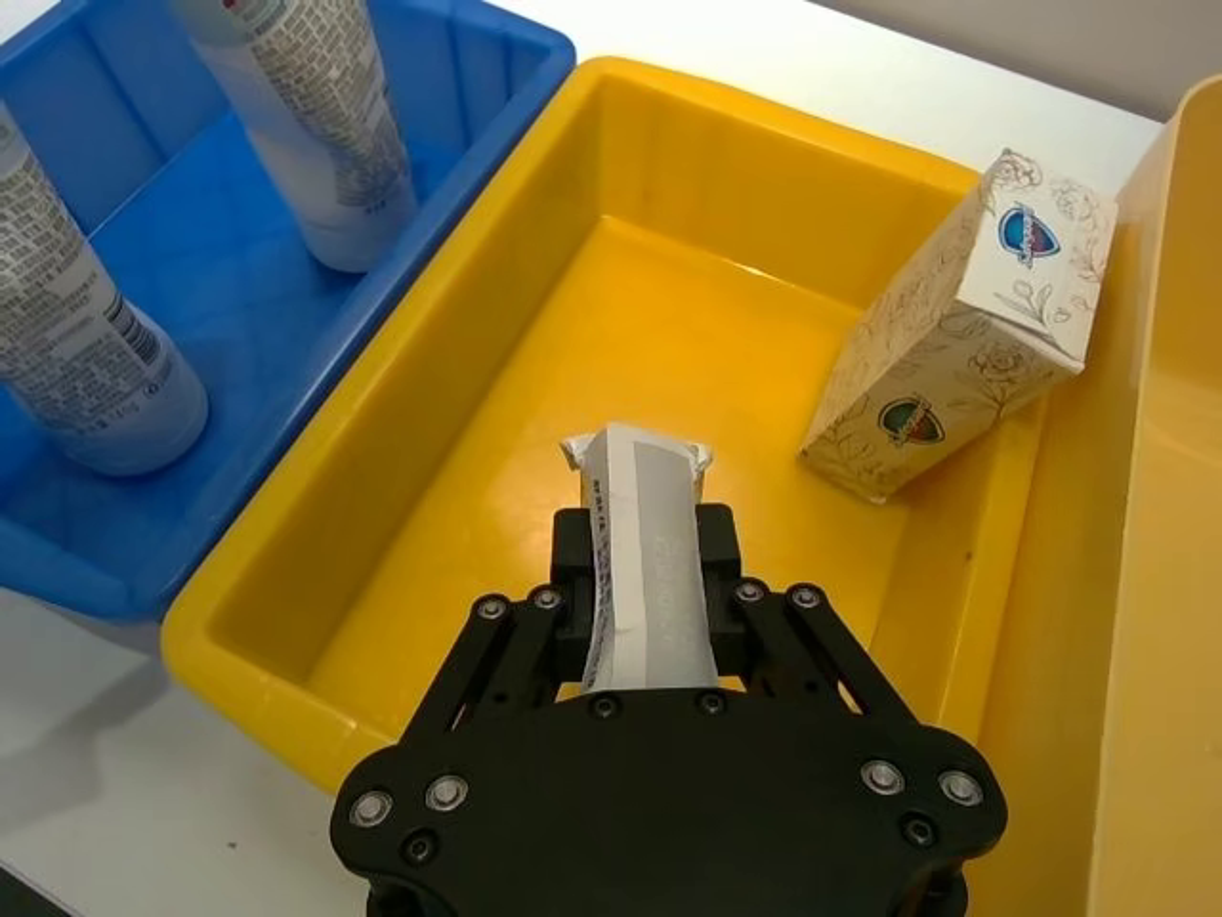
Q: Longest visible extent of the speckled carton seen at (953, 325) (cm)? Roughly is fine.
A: It's 11 cm long.
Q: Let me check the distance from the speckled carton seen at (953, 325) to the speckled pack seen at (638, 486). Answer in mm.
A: Just about 93 mm.
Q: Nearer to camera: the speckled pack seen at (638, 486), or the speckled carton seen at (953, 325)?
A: The speckled pack is in front.
